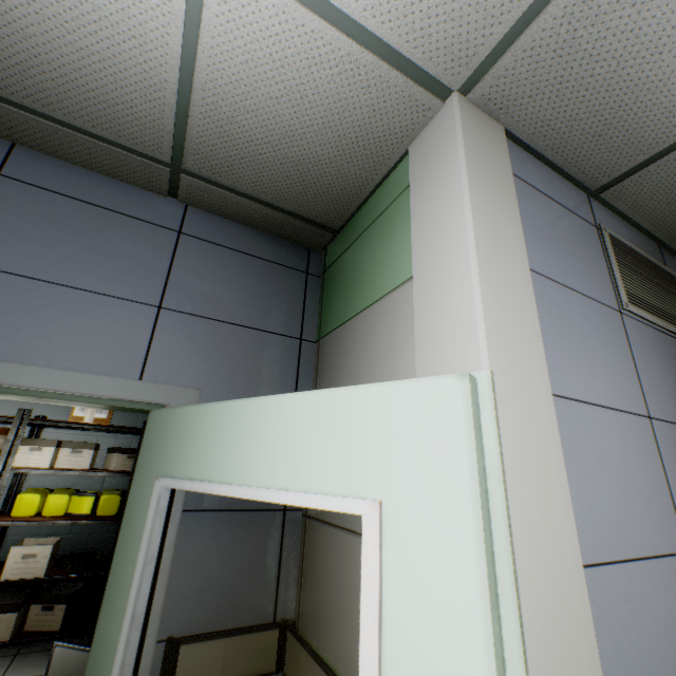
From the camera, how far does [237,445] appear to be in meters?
1.12

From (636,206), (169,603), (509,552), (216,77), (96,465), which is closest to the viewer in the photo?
(509,552)

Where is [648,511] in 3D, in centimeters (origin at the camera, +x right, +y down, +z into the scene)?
(110, 61, 119)

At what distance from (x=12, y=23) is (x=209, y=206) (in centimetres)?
98

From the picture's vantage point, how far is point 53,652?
212cm

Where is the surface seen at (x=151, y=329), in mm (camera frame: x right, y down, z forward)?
(-967, -47, 1754)

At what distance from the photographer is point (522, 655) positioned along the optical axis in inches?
23.2

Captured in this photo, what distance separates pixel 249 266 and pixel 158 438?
1141 millimetres

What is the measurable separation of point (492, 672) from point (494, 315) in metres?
0.83

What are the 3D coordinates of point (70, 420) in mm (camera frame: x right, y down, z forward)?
(-3020, 935, 3812)

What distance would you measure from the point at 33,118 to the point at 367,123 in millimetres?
1553

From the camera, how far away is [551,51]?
1226mm

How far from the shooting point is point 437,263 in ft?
4.07

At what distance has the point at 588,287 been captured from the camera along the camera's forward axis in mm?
1506

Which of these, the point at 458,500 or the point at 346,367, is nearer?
the point at 458,500

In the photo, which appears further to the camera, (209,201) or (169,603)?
(209,201)

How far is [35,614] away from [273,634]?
3.56 metres

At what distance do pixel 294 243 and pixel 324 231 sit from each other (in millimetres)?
257

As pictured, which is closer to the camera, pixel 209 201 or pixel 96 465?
pixel 209 201

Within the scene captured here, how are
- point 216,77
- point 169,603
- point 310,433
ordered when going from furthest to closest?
point 169,603 > point 216,77 > point 310,433

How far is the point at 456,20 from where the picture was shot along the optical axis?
3.79 feet

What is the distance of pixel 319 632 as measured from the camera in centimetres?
145

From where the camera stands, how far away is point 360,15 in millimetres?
1156
